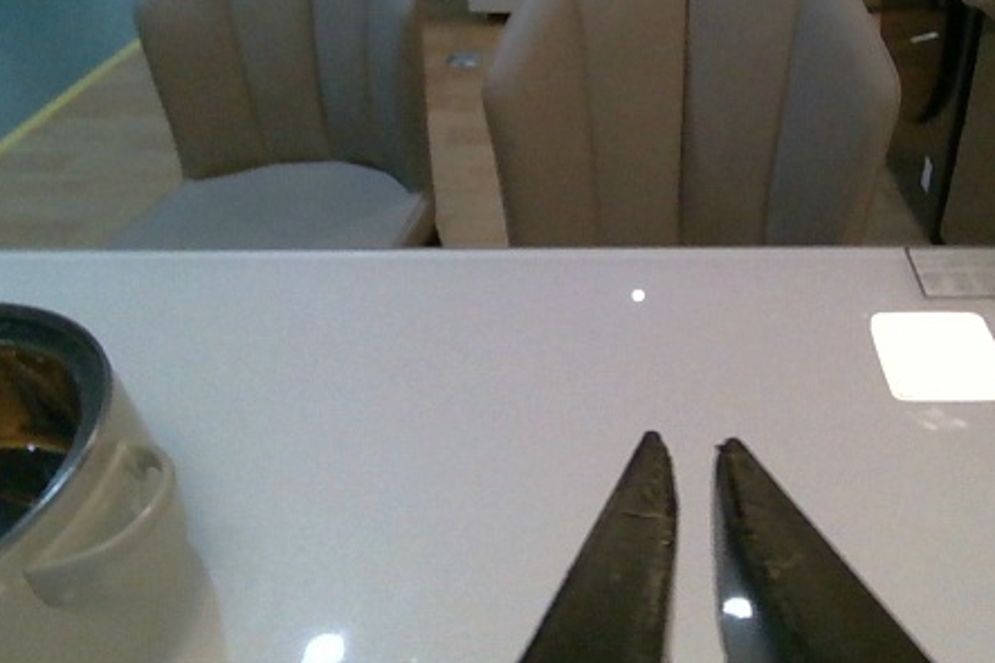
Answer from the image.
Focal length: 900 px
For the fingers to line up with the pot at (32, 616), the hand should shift 24.6 cm to the left.
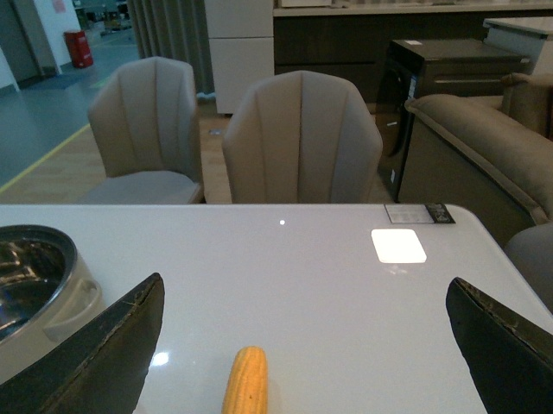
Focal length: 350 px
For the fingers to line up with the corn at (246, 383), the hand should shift 4.1 cm to the left.
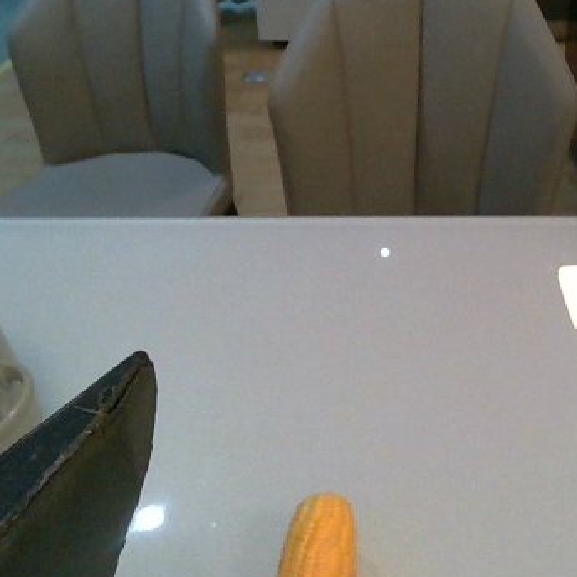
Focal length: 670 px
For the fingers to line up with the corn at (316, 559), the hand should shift 4.1 cm to the left.
